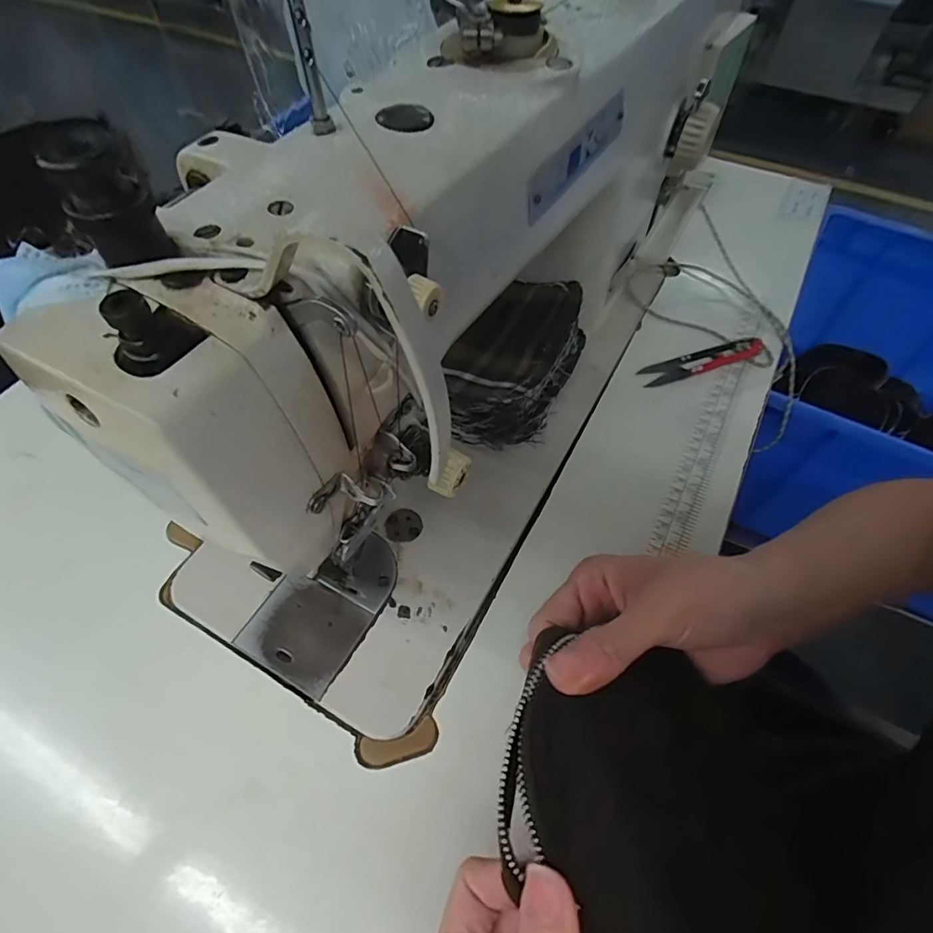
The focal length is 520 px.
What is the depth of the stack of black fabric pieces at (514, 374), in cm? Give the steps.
Edges: (515, 280), (515, 445)
Actual span ≈ 11.6 cm
Apparent span = 445 - 280 = 165 px
Distance = focal length × actual span / apparent span = 520 × 11.6 / 165 = 36.6 cm
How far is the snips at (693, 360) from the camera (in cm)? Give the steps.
Edges: (639, 374), (761, 340)
Actual span ≈ 10.1 cm
Apparent span = √((761 - 639)² + (374 - 340)²) = 127 px
Distance = focal length × actual span / apparent span = 520 × 10.1 / 127 = 41.4 cm
